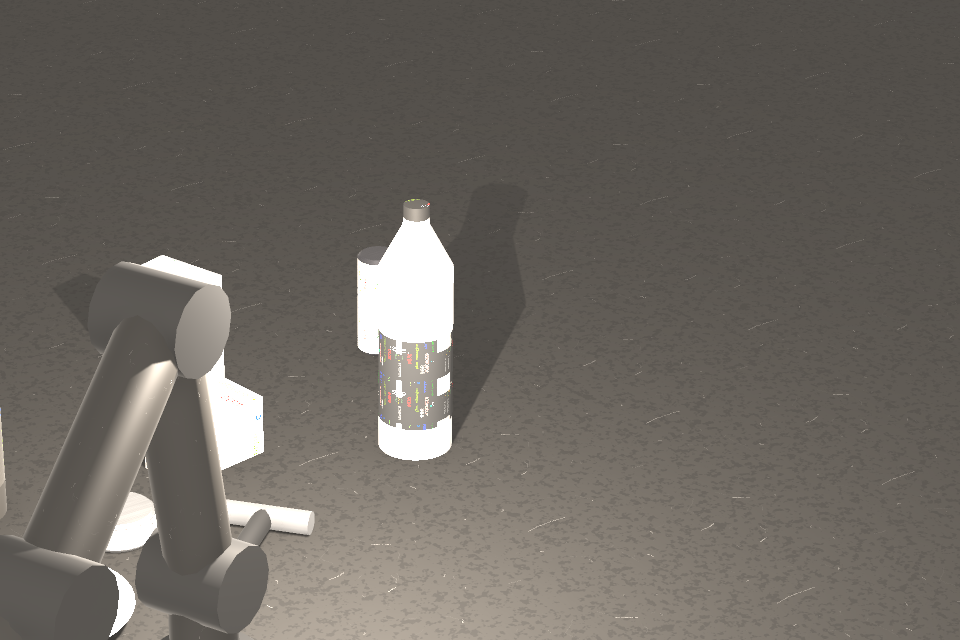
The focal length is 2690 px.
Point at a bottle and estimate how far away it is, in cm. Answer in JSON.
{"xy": [415, 340], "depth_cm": 312.5}
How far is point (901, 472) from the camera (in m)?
3.184
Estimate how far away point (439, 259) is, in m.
3.107
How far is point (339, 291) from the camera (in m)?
3.619
